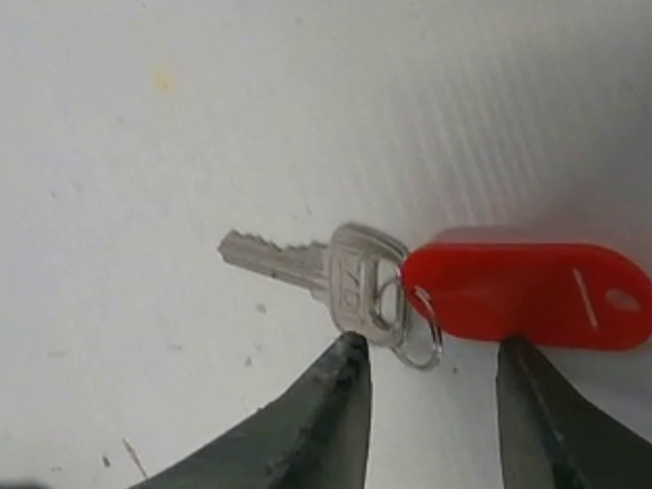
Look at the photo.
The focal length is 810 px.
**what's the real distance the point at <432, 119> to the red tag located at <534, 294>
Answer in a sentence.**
The Euclidean distance from the point at <432, 119> to the red tag located at <534, 294> measures 4 cm.

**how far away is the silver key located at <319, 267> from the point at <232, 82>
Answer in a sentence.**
The point at <232, 82> and the silver key located at <319, 267> sit about 4 cm from each other.

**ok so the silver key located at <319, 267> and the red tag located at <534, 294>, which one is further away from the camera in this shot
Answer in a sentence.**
Of the silver key located at <319, 267> and the red tag located at <534, 294>, the camera is farther from the silver key.

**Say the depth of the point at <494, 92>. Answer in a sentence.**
From where the picture was taken, the point at <494, 92> is about 13 cm away.

